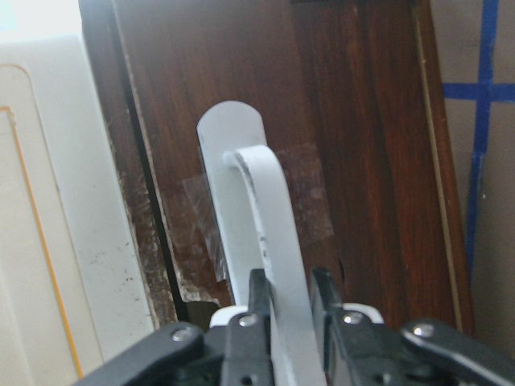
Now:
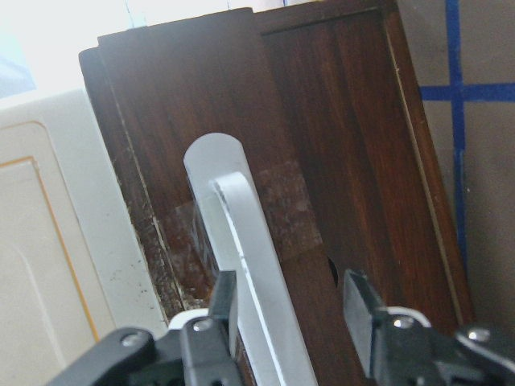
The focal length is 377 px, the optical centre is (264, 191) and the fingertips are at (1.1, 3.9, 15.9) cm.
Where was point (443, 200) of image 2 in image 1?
[456, 205]
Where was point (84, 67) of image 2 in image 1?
[84, 8]
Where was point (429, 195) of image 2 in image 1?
[442, 199]
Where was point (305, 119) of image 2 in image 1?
[326, 101]
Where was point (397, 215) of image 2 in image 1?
[409, 217]
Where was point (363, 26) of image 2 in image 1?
[393, 10]
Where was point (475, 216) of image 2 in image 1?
[488, 223]
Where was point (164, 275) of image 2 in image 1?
[156, 262]
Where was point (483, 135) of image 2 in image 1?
[509, 139]
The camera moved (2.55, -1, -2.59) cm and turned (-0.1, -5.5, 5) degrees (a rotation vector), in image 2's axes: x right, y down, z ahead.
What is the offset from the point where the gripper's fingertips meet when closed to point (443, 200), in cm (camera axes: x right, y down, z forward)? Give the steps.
In image 1: (456, 205)
Lens distortion: small
With the camera's turn undone = (456, 205) rotated by (0.1, 5.5, -5) degrees = (505, 186)
Disparity in x = 505 - 443 = 62 px
Pixels from centre = 505 - 264 = 241 px
Depth = (focal length * move right - pixels from centre * move ahead) / disparity = (377 * 2.55 - 241 * (-2.59)) / 62 = (961.35 - (-624.19)) / 62 = 1585.54 / 62 = 25.6 cm
Right of the camera = (x - centre x) * depth / focal length = (443 - 264) * 25.6 / 377 = 12.2 cm
Down from the camera = (y - centre y) * depth / focal length = (200 - 191) * 25.6 / 377 = 0.6 cm
From the fingertips = (right, down, depth) - fingertips = (12.2, 0.6, 25.6) - (1.1, 3.9, 15.9) = (11.1, -3.3, 9.7) cm
If I closed now, would that point be between the fingertips? no
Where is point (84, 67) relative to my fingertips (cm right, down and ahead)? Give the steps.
In image 1: (84, 8)
Lens distortion: small
With the camera's turn undone = (84, 8) rotated by (0.1, 5.5, -5) degrees = (112, 29)
Disparity in y = 29 - 67 = -38 px
Pixels from centre = 29 - 191 = -162 px
Depth = (focal length * move down - pixels from centre * move ahead) / disparity = (377 * (-1) - (-162) * (-2.59)) / (-38) = (-377 - 419.58) / (-38) = -796.58 / (-38) = 21.0 cm
Right of the camera = (x - centre x) * depth / focal length = (84 - 264) * 21.0 / 377 = -10.0 cm
Down from the camera = (y - centre y) * depth / focal length = (67 - 191) * 21.0 / 377 = -6.9 cm
From the fingertips = (right, down, depth) - fingertips = (-10.0, -6.9, 21.0) - (1.1, 3.9, 15.9) = (-11.1, -10.8, 5.1) cm
If I closed now, would that point be between the fingertips? no
